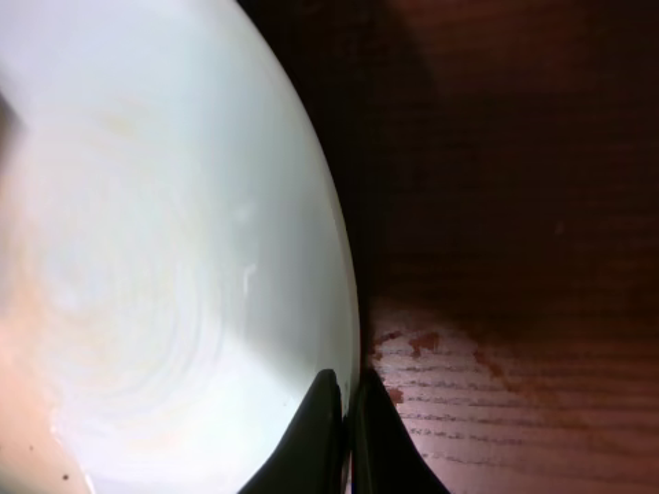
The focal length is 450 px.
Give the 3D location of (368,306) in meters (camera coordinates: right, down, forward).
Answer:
(0.010, 0.014, 0.107)

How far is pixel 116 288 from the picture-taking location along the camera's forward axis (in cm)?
12.2

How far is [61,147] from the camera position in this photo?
0.119 m

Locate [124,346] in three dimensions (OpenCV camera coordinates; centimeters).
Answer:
(-5.7, 2.8, 12.5)

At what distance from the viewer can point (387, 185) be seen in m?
0.105

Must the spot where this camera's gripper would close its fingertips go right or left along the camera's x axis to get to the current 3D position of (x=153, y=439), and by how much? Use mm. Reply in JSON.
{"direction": "left", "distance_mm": 53}

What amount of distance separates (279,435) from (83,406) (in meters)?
0.063

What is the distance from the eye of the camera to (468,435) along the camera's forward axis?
0.107 meters

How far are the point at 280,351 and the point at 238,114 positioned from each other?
5.7 centimetres

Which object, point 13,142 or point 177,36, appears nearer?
point 177,36

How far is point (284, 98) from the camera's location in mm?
99

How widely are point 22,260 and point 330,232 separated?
0.095 metres

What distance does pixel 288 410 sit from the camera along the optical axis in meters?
0.112

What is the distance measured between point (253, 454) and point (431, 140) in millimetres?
93

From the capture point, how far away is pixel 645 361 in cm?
9.4

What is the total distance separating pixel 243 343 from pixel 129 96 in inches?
2.63

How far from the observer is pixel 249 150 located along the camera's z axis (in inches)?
4.05

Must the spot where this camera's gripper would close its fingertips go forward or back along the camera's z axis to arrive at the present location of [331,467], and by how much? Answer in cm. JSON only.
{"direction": "back", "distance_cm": 3.4}

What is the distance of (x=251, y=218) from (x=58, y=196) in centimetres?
5.9

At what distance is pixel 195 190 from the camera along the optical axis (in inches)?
4.28

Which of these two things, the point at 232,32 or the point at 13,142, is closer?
the point at 232,32

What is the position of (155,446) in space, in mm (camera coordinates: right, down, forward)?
(-50, 57, 129)

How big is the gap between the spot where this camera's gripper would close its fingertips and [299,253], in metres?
0.035

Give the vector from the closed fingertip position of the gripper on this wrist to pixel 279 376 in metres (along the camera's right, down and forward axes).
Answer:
(-0.015, -0.002, 0.016)

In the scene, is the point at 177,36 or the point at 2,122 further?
the point at 2,122
